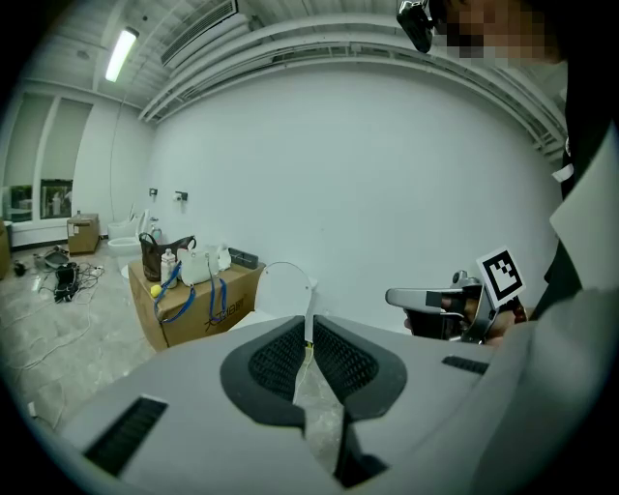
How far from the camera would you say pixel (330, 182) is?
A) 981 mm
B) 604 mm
A)

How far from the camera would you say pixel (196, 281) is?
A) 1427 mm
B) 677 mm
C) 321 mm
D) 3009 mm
B)

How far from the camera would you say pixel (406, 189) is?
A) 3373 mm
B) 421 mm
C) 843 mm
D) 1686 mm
C)

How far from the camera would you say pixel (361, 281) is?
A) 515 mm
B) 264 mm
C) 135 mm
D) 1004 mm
D)

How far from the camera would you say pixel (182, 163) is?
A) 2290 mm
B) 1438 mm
B)

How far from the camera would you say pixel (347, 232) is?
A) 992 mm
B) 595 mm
A)

